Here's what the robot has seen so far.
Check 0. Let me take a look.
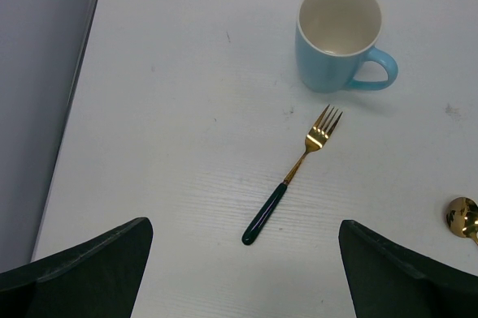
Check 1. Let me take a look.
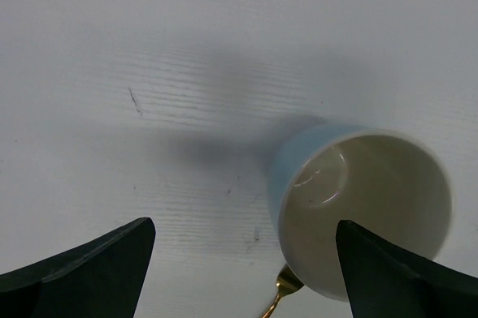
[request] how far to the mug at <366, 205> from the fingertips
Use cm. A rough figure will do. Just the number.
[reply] 10
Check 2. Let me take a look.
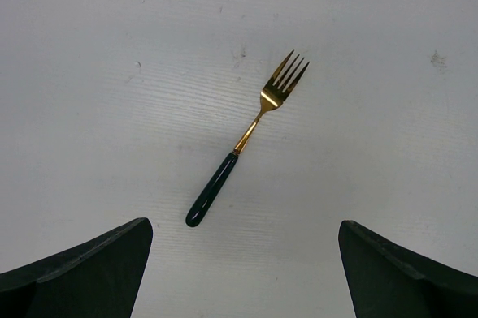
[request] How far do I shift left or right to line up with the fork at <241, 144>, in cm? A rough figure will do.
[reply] left 1
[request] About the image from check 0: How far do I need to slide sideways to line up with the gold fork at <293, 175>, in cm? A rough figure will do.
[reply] right 5
